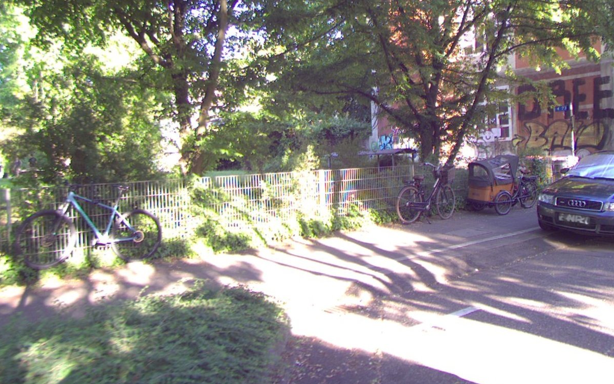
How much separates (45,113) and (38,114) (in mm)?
1278

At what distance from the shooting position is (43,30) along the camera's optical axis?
12751 mm

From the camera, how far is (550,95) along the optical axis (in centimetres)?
1635

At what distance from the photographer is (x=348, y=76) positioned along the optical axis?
12865 millimetres

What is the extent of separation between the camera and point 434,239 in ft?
28.1

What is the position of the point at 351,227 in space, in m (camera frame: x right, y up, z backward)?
(0.83, -0.62, -9.55)

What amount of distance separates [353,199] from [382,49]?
14.5 ft

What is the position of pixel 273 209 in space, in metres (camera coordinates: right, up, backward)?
(-0.67, -0.33, -10.28)

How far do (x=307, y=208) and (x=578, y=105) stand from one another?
1295 cm

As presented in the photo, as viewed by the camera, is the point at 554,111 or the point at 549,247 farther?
the point at 554,111

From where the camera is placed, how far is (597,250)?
25.8 feet

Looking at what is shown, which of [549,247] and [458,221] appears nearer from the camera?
[549,247]

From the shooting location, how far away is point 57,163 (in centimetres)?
818

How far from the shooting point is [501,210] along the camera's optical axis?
1122cm

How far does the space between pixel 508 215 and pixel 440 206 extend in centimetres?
142

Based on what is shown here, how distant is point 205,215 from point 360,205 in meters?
4.22

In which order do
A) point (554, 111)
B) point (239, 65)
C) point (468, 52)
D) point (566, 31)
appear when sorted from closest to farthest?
point (239, 65)
point (566, 31)
point (554, 111)
point (468, 52)

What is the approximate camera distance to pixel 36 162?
8309 mm

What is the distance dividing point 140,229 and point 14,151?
8.04ft

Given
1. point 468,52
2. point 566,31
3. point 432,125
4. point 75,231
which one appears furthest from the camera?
point 468,52

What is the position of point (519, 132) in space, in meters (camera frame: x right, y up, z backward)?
(8.15, 2.21, -19.53)

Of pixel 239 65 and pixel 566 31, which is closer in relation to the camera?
pixel 239 65

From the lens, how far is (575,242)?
8638mm
